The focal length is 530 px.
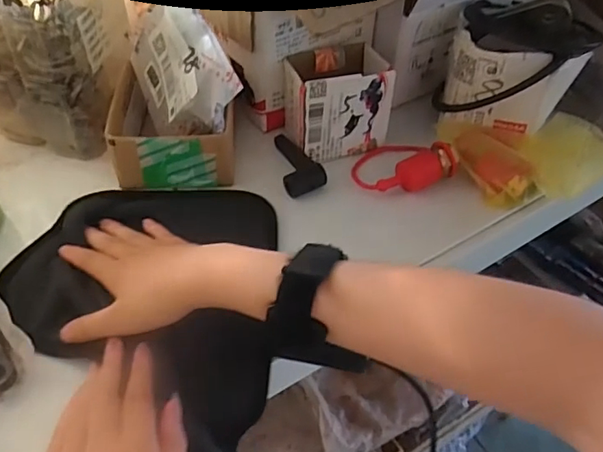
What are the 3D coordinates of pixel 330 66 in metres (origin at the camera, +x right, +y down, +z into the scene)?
(0.026, -0.146, 0.485)

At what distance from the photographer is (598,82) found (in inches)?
20.63

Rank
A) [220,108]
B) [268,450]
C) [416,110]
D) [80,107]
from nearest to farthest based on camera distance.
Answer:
[220,108], [80,107], [416,110], [268,450]

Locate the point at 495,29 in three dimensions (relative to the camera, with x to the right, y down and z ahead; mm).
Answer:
(170, -172, 470)

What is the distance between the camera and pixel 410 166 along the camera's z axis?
466 millimetres

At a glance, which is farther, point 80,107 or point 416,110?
point 416,110

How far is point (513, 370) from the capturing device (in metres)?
0.230

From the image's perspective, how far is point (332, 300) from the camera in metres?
0.277

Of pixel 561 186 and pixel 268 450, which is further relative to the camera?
pixel 268 450

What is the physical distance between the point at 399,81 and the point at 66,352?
391 mm

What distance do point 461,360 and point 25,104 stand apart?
0.428 m

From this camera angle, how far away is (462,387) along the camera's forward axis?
0.809 feet

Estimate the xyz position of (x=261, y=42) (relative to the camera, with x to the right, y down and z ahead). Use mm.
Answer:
(-35, -159, 455)

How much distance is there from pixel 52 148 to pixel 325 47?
280mm

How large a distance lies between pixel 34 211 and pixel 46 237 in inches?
2.45

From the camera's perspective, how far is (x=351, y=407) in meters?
0.683

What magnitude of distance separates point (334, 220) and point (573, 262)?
54.4 centimetres

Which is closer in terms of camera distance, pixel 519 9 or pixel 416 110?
pixel 519 9

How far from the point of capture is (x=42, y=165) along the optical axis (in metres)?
0.497

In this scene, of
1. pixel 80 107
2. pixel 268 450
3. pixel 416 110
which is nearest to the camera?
pixel 80 107

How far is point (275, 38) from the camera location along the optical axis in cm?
45.8

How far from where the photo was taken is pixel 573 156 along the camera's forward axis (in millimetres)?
443

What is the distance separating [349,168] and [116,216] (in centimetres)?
21.1
